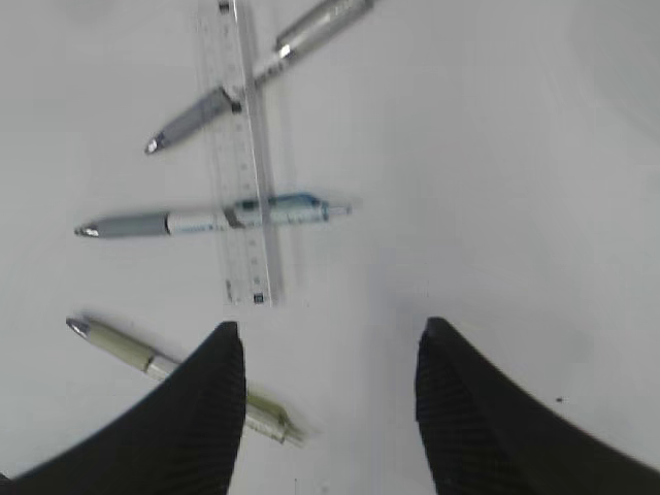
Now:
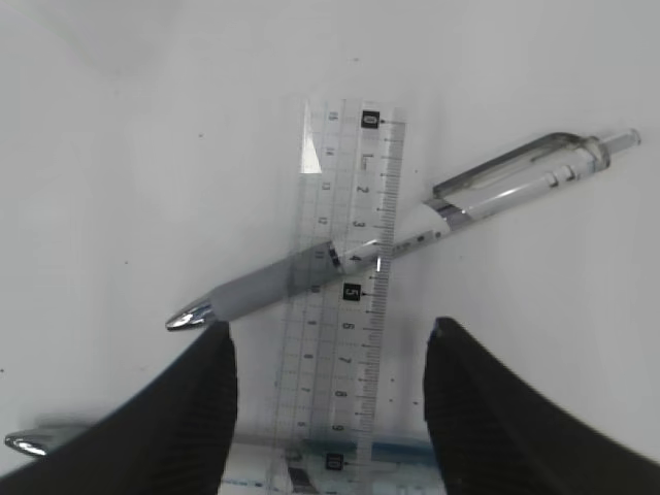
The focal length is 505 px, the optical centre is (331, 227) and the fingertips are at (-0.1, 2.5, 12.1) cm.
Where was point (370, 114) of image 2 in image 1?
[222, 3]
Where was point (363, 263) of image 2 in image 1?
[238, 92]
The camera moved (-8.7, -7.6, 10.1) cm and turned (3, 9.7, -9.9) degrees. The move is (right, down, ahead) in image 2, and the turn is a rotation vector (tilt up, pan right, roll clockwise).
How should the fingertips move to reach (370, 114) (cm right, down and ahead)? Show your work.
Match in image 1: (222, 3)
Lens distortion: small
Corrected for the turn = (222, 3) rotated by (-3, -9.7, 9.9) degrees = (172, 2)
Parallax in x = 172 − 370 = -198 px
Pixels from centre = 172 − 331 = -159 px
Depth = (focal length × move right − pixels from centre × move ahead) ÷ parallax = (505 × (-8.7) − (-159) × 10.1) ÷ (-198) = (-4393.5 − (-1605.9)) ÷ (-198) = -2787.6 ÷ (-198) = 14.1 cm
Right of the camera = (x − centre x) × depth ÷ focal length = (370 − 331) × 14.1 ÷ 505 = 1.1 cm
Down from the camera = (y − centre y) × depth ÷ focal length = (114 − 227) × 14.1 ÷ 505 = -3.2 cm
From the fingertips = (right, down, depth) − fingertips = (1.1, -3.2, 14.1) − (-0.1, 2.5, 12.1) = (1.2, -5.7, 2.0) cm
Between the fingers? no
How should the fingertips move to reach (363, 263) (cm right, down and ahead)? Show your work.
Match in image 1: (238, 92)
Lens distortion: small
Corrected for the turn = (238, 92) rotated by (-3, -9.7, 9.9) degrees = (172, 93)
Parallax in x = 172 − 363 = -191 px
Pixels from centre = 172 − 331 = -159 px
Depth = (focal length × move right − pixels from centre × move ahead) ÷ parallax = (505 × (-8.7) − (-159) × 10.1) ÷ (-191) = (-4393.5 − (-1605.9)) ÷ (-191) = -2787.6 ÷ (-191) = 14.6 cm
Right of the camera = (x − centre x) × depth ÷ focal length = (363 − 331) × 14.6 ÷ 505 = 0.9 cm
Down from the camera = (y − centre y) × depth ÷ focal length = (263 − 227) × 14.6 ÷ 505 = 1.0 cm
From the fingertips = (right, down, depth) − fingertips = (0.9, 1.0, 14.6) − (-0.1, 2.5, 12.1) = (1.0, -1.5, 2.5) cm
Between the fingers? no
